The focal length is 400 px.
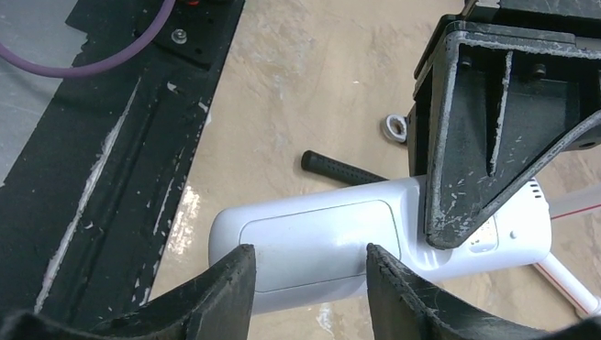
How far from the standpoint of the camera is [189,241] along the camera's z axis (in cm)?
30.3

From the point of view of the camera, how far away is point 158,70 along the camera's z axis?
0.347 m

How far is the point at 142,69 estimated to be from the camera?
1.115 feet

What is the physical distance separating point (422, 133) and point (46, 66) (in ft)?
0.872

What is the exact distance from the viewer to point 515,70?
0.157m

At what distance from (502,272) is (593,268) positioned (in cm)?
20.4

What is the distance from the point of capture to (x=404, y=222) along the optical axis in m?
0.155

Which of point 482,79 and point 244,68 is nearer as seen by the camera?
point 482,79

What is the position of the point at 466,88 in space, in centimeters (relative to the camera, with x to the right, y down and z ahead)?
(6.7, -3.3, 15.9)

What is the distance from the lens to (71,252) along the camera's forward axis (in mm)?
265

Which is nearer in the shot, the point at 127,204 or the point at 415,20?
the point at 127,204

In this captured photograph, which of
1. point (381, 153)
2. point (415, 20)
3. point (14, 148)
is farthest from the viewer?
point (415, 20)

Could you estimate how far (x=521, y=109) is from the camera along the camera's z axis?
15.7cm

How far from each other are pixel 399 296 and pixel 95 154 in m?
0.272

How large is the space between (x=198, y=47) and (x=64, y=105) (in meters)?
0.125

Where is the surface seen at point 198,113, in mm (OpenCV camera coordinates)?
(-88, -49, 351)

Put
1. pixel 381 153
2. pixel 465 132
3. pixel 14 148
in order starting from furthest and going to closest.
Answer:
pixel 381 153 > pixel 14 148 > pixel 465 132

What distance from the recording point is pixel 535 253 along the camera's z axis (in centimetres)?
15.6

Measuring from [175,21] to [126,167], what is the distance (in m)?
0.147

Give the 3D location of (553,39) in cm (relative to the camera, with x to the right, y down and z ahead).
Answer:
(9.7, -5.0, 14.9)

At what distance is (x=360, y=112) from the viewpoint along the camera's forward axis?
0.439 metres

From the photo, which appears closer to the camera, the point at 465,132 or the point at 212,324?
the point at 212,324

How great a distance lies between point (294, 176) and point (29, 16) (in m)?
0.244
